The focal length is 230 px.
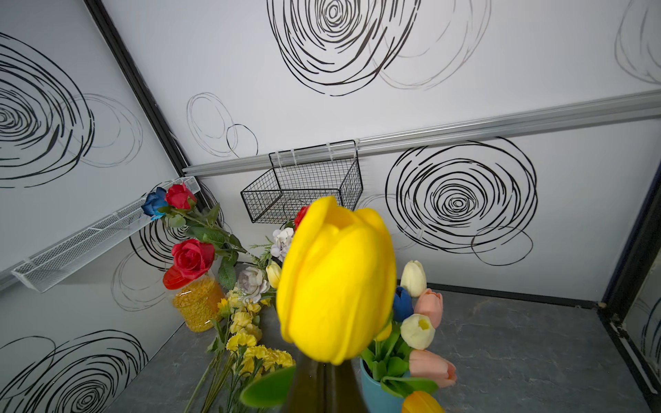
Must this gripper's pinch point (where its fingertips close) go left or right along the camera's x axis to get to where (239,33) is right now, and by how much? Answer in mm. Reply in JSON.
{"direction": "left", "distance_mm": 206}

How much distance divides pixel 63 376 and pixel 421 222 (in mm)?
1011

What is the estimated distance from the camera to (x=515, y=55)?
402 millimetres

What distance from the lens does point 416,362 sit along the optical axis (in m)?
0.26

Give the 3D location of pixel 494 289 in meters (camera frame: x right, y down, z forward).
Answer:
(0.466, 0.214, 0.628)

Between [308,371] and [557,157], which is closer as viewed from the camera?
[308,371]

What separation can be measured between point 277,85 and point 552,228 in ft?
2.35

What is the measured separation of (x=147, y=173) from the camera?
2.554 ft

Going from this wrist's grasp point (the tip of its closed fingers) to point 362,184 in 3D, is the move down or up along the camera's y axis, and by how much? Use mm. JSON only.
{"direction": "up", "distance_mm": 101}

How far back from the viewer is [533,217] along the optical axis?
51.6cm

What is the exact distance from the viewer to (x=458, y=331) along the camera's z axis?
55.2 cm

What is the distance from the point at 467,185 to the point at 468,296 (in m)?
0.29

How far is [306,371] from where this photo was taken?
6.8cm

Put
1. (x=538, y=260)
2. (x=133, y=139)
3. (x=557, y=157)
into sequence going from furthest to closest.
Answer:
1. (x=133, y=139)
2. (x=538, y=260)
3. (x=557, y=157)

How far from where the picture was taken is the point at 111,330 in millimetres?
684

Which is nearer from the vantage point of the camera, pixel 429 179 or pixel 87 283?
pixel 429 179

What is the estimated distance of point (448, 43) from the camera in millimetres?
428

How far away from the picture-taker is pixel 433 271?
0.68 metres

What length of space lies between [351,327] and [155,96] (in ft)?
3.21

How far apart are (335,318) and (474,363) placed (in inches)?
23.69

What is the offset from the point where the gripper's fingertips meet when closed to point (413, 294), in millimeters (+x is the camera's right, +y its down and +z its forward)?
(120, 60, 214)

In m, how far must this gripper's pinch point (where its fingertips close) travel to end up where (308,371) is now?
0.03

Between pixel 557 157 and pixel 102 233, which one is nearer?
pixel 557 157

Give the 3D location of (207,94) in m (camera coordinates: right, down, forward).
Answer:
(-0.349, -0.311, 0.692)

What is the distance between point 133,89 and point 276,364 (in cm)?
88.6

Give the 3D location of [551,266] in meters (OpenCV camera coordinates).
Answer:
(0.542, 0.136, 0.549)

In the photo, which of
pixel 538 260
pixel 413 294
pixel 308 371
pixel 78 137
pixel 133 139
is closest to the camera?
pixel 308 371
